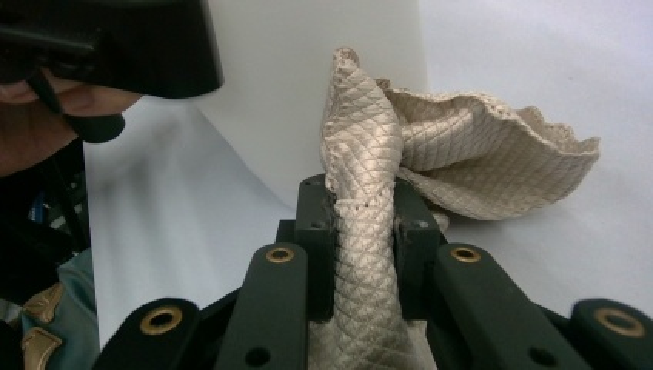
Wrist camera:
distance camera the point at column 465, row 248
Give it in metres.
0.073
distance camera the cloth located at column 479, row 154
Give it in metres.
0.099
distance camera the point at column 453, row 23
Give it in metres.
0.185
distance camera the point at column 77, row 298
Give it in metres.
0.290
